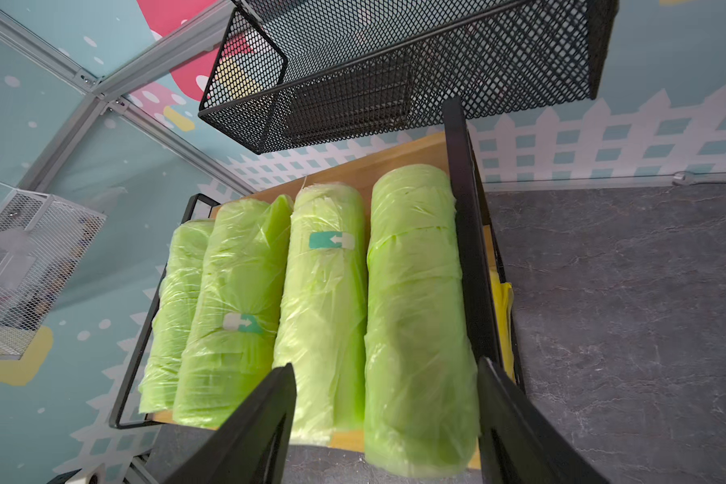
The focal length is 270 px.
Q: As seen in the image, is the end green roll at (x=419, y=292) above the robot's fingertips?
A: yes
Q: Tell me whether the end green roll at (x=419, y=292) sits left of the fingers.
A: no
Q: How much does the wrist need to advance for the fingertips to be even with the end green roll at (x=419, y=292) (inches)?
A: 1.6 inches
